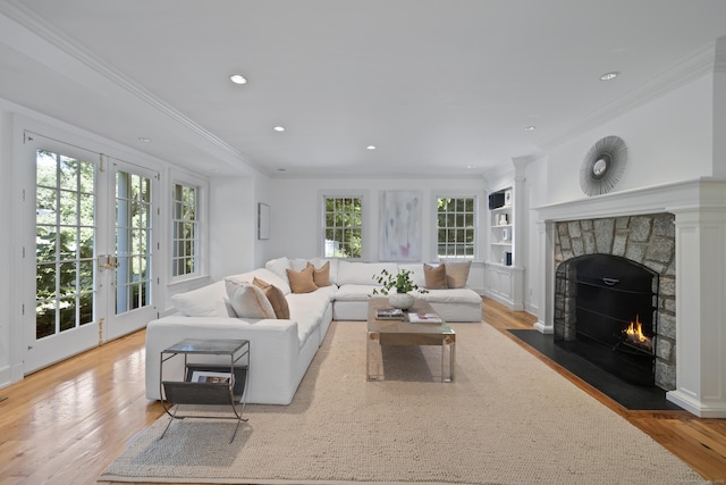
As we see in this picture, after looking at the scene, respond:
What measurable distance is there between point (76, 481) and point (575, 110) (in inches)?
186

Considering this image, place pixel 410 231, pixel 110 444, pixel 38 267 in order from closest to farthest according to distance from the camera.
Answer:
pixel 110 444 < pixel 38 267 < pixel 410 231

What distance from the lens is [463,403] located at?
2.51 metres

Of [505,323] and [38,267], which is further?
[505,323]

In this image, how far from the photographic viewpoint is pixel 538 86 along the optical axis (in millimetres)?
2969

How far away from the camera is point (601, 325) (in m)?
3.59

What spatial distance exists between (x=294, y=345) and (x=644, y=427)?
240cm

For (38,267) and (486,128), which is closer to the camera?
(38,267)

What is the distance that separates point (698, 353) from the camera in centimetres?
239

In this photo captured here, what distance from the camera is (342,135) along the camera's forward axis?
436cm

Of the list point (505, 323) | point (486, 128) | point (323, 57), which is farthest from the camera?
point (505, 323)

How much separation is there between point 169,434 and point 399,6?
2.86m

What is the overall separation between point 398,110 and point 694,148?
2.37m

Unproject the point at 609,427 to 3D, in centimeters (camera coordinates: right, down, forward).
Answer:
(158, 118, 220)

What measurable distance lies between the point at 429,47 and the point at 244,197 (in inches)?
174

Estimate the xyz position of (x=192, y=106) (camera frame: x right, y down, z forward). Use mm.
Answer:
(-1696, -1352, 3420)

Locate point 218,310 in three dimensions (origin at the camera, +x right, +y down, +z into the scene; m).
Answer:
(-1.16, 0.54, 2.75)

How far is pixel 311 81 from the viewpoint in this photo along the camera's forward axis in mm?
2857

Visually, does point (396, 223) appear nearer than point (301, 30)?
No

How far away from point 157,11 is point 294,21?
2.56 ft

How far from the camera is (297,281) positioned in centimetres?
516

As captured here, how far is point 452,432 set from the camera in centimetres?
213

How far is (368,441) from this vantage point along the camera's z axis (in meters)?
2.04
